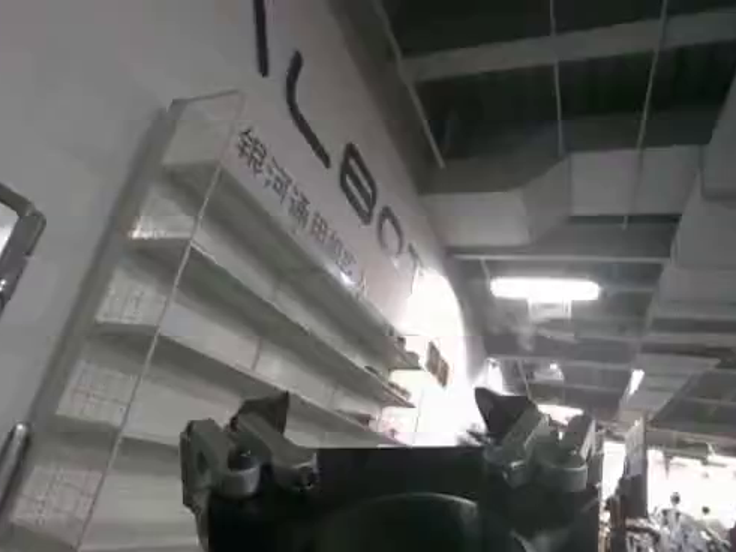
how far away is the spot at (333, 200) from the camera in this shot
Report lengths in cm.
359 cm.
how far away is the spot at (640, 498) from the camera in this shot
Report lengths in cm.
557 cm.
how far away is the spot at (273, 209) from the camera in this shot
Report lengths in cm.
291 cm.
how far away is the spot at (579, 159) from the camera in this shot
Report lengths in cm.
504 cm.
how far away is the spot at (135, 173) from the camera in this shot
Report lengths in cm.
202 cm.
